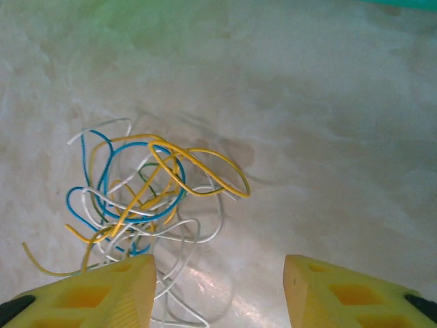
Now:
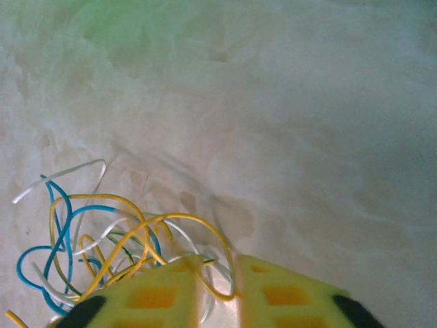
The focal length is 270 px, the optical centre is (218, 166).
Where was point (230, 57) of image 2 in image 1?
[233, 34]
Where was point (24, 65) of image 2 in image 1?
[51, 53]
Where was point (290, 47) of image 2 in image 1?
[278, 24]
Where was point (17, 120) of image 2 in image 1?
[44, 100]
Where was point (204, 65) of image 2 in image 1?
[212, 42]
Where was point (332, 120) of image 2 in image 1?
[310, 74]
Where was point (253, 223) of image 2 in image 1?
[254, 154]
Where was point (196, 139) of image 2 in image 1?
[207, 98]
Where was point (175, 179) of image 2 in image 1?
[191, 130]
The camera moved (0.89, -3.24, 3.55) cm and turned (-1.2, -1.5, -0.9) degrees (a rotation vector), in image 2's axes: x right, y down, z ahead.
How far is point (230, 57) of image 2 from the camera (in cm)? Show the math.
Same point in image 1: (233, 34)
Lens distortion: small
Corrected for the turn = (233, 34) rotated by (1.2, 1.5, 0.9) degrees = (242, 27)
Shift in y = 27 − 57 = -30 px
Pixels from centre = 27 − 166 = -139 px
Depth = (focal length × move down − pixels from centre × move ahead) / shift = (270 × (-3.24) − (-139) × 3.55) / (-30) = (-874.8 − (-493.45)) / (-30) = -381.35 / (-30) = 12.7 cm
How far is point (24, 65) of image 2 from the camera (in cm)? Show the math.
Same point in image 1: (51, 53)
Lens distortion: small
Corrected for the turn = (51, 53) rotated by (1.2, 1.5, 0.9) degrees = (61, 46)
Shift in x = 61 − 24 = 37 px
Pixels from centre = 61 − 218 = -157 px
Depth = (focal length × move right − pixels from centre × move ahead) / shift = (270 × 0.89 − (-157) × 3.55) / 37 = (240.3 − (-557.35)) / 37 = 797.65 / 37 = 21.6 cm
